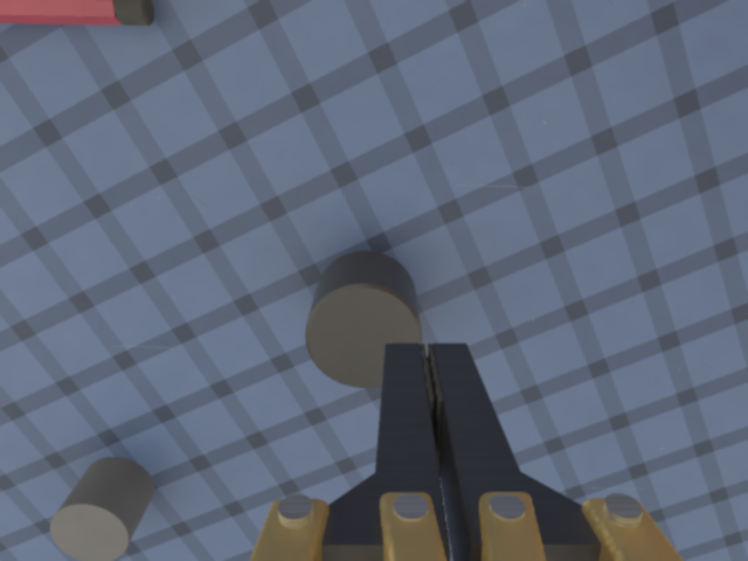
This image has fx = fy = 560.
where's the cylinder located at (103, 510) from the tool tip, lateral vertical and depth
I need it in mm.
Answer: left: 143 mm, down: 133 mm, forward: 100 mm
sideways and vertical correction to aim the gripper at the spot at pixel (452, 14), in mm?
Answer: right: 18 mm, up: 85 mm
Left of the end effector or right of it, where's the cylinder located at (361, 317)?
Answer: left
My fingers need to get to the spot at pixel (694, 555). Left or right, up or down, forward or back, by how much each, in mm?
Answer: right: 172 mm, down: 197 mm, forward: 134 mm
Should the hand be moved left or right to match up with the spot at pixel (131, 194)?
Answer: left
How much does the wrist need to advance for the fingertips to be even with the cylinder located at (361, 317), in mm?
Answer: around 90 mm
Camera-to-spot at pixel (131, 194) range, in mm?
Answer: around 245 mm
